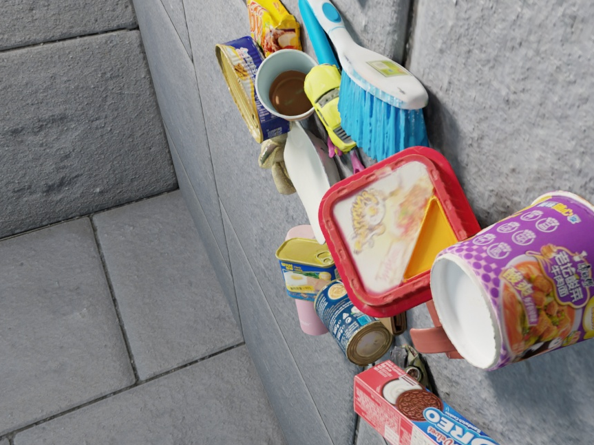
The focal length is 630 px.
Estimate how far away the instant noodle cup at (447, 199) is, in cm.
53.4
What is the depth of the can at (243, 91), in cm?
86.7
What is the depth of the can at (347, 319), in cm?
88.6
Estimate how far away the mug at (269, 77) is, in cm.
77.5
